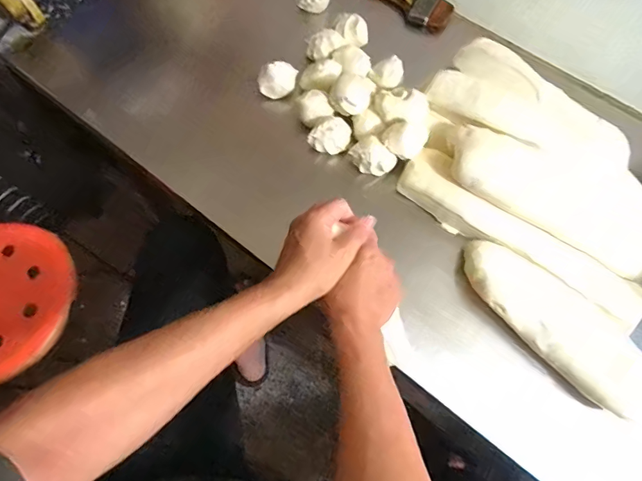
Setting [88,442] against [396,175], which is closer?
[88,442]

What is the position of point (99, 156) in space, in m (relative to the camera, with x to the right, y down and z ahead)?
(-0.542, -0.205, 0.981)

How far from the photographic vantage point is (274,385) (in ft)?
3.478

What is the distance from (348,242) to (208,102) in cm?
55.4

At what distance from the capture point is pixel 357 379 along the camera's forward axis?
0.385 m

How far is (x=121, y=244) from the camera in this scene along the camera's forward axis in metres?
1.114

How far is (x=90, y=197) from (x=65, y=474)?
85.9 cm

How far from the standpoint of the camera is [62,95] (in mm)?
754

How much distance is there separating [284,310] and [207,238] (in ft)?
0.968

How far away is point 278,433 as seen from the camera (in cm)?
102.7

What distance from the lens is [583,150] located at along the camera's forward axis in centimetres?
62.6

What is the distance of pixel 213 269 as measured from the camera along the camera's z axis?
0.672 metres

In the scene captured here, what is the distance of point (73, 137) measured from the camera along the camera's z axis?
913 mm

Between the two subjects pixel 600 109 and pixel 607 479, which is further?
pixel 600 109

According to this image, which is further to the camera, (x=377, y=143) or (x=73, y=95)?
(x=73, y=95)

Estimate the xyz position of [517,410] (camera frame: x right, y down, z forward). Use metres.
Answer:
(0.360, 0.311, 0.773)

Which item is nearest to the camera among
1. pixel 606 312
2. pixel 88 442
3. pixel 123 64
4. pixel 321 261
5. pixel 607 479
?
pixel 88 442

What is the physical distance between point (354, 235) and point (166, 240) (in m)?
0.333

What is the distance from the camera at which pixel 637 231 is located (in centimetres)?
56.5

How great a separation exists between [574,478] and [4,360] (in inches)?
35.37

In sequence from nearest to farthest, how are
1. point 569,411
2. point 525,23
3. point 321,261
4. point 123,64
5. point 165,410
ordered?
point 165,410
point 321,261
point 569,411
point 123,64
point 525,23

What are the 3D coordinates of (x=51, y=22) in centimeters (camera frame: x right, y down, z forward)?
(-49.6, -40.0, 72.9)

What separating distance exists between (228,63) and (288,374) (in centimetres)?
75.6
